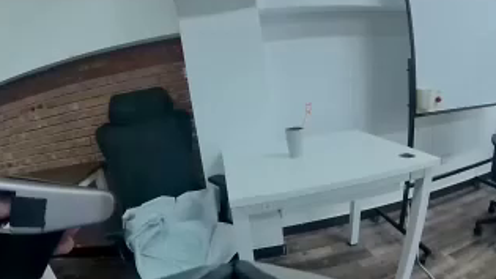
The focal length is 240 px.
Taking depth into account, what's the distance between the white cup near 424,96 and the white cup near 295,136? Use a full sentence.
The white cup near 424,96 and the white cup near 295,136 sit about 82.4 cm from each other.
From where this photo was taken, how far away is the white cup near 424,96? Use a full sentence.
The distance from the camera to the white cup near 424,96 comes out to 107.5 cm.
